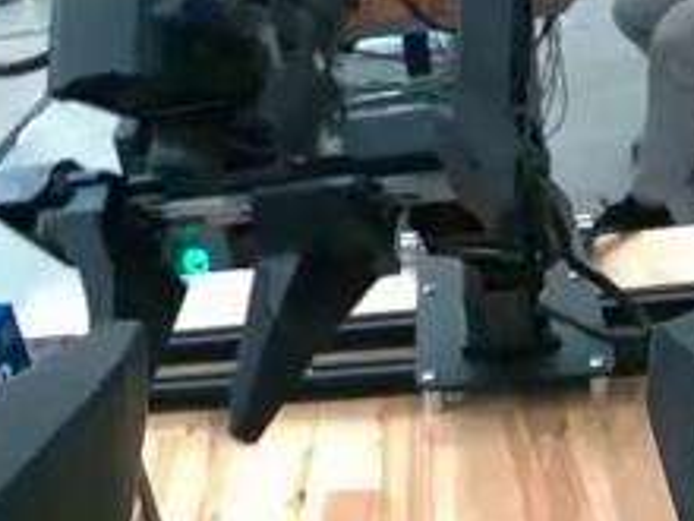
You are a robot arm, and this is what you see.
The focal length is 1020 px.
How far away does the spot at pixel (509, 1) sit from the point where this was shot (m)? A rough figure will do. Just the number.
0.60

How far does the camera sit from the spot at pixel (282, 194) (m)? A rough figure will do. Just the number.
0.31

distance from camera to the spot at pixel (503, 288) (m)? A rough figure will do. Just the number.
0.66

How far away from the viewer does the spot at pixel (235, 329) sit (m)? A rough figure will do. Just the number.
0.77

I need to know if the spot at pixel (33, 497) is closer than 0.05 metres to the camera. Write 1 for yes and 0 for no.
0

